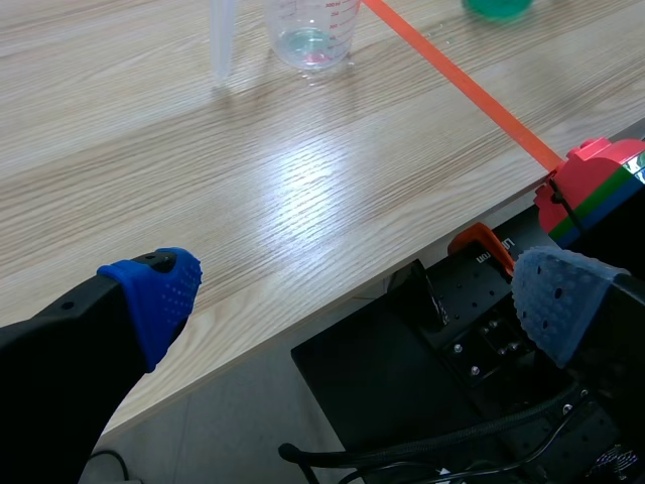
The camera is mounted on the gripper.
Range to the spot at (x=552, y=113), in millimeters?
348 millimeters
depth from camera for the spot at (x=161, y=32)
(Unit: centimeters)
37.1 centimeters
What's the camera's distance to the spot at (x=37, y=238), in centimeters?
26.4 centimeters
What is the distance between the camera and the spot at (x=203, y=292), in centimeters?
25.3 centimeters
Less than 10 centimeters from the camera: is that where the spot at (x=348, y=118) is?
no
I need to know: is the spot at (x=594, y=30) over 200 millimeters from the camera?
yes
